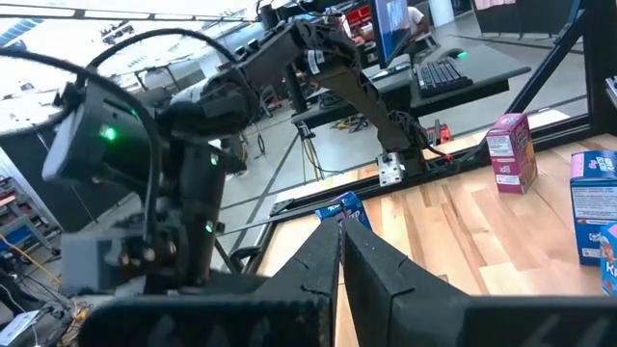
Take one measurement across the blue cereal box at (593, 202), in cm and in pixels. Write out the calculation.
Real span ≈ 13.8 cm
Edge pixels: (593, 150), (593, 264)
Span in pixels = 264 - 150 = 114 px
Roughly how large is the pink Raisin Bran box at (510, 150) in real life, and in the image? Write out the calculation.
Real span ≈ 14.0 cm
Edge pixels: (504, 114), (519, 193)
Span in pixels = √((519 - 504)² + (193 - 114)²) = 80 px
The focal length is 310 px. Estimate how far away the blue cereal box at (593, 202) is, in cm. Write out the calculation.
Depth = focal length × real span / span in pixels = 310 × 13.8 / 114 = 37.5 cm
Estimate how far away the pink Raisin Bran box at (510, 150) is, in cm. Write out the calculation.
Depth = focal length × real span / span in pixels = 310 × 14.0 / 80 = 54.2 cm
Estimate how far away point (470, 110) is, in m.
3.165
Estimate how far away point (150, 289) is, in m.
0.228
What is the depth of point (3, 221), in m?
4.103
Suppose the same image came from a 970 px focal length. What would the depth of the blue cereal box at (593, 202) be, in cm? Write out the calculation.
Depth = focal length × real span / span in pixels = 970 × 13.8 / 114 = 117.4 cm
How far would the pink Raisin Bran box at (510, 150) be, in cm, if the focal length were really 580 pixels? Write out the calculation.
Depth = focal length × real span / span in pixels = 580 × 14.0 / 80 = 101.5 cm
